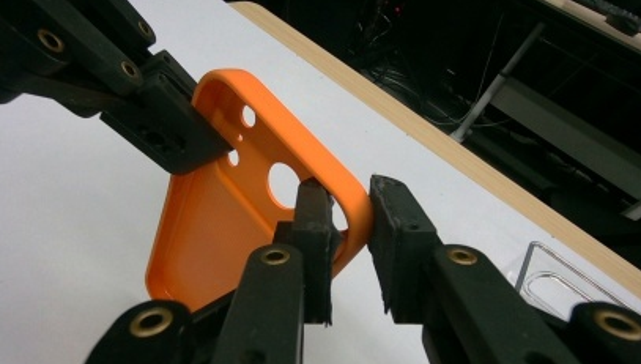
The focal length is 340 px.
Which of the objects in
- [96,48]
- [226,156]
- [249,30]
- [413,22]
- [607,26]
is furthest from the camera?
[413,22]

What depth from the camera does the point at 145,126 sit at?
0.353ft

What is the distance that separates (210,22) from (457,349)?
1.727 feet

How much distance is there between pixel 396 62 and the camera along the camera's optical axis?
80.32 inches

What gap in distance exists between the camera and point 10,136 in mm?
265

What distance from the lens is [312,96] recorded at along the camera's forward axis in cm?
43.2

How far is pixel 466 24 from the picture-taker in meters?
1.670

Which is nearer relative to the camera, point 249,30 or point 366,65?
point 249,30

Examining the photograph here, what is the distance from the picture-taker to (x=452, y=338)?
6.5cm

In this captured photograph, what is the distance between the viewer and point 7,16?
0.067 m

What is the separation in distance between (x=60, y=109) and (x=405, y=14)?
196.6 centimetres

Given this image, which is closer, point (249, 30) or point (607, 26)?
point (249, 30)

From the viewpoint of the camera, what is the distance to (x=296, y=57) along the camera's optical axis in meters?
0.490

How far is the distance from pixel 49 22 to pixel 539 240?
17.25 inches

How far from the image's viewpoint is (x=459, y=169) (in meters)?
0.458

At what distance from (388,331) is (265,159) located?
7.84 inches

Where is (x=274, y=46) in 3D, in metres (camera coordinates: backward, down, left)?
(-0.494, -0.196, 0.066)

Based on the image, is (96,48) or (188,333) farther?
(96,48)

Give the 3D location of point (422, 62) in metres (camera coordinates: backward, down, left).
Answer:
(-1.914, -0.672, -0.574)

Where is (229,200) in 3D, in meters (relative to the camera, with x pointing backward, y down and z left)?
(-0.122, 0.007, 0.033)

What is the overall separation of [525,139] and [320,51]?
5.861ft

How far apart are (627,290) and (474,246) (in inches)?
8.21

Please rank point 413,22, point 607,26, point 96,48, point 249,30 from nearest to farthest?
1. point 96,48
2. point 249,30
3. point 607,26
4. point 413,22
